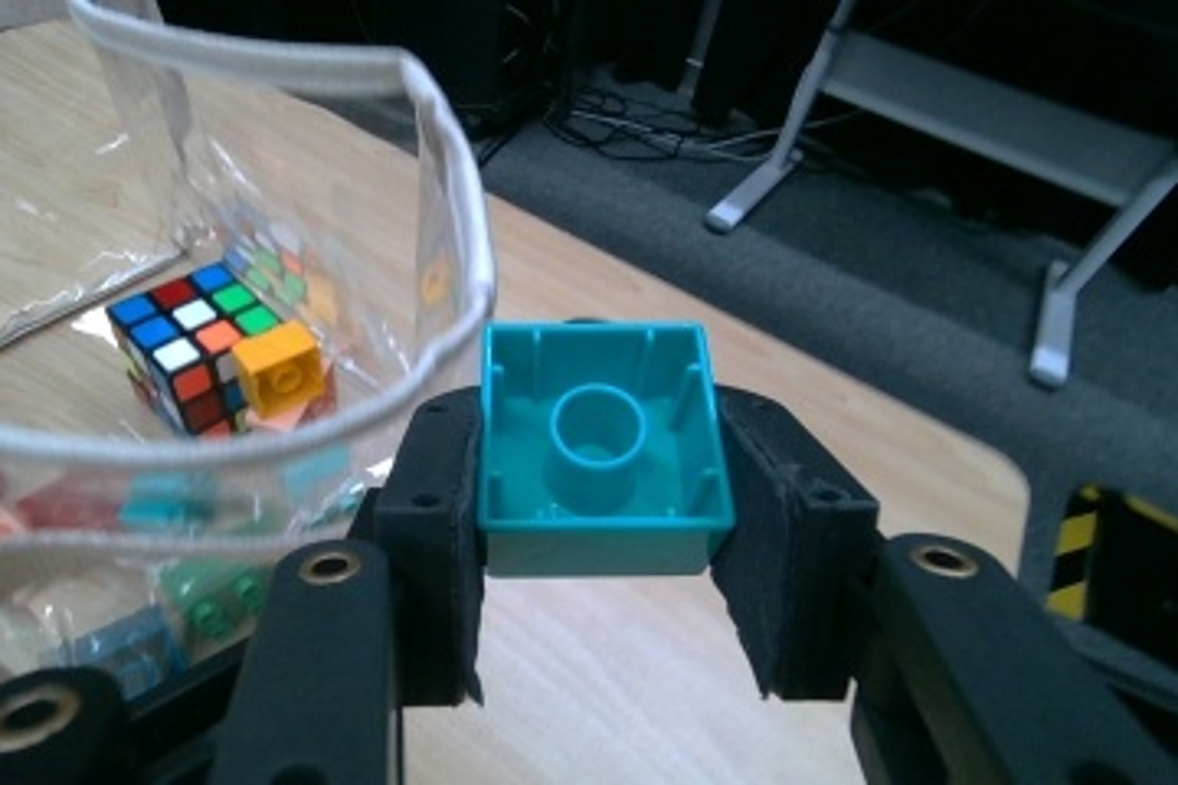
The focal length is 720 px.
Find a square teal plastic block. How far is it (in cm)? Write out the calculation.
Position in the image: (606, 502)
Endpoints: (605, 325), (605, 574)
Span in the image = 574 - 325 = 249 px
True span ~ 3.4 cm
Depth = focal length * true span / span in the image = 720 * 3.4 / 249 = 9.8 cm
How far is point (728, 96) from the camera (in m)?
2.01
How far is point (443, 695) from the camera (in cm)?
7.6
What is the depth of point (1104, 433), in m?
1.43
